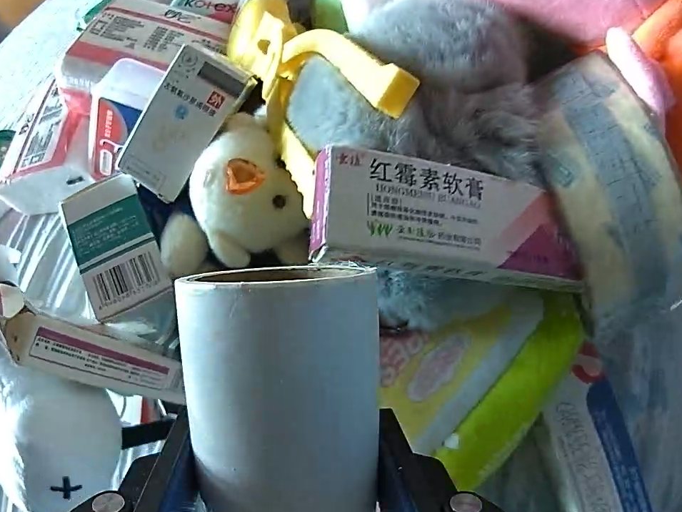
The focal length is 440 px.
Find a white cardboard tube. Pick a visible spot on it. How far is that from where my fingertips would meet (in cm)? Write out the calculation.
Where the fingertips would meet: at (291, 427), depth ~ 12.9 cm
White cardboard tube: at (278, 346), depth ~ 8.1 cm
Forward = object depth - fingertip depth = 8.1 - 12.9 = -4.8 cm
Right of the fingertips ~ -0.3 cm
Down from the fingertips ~ -2.9 cm
Total distance = sqrt(forward**2 + right**2 + down**2) = sqrt((-4.8)**2 + (-0.3)**2 + (-2.9)**2) = 5.6 cm
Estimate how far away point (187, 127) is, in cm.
16.0
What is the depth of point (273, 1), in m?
0.209
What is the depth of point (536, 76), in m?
0.130
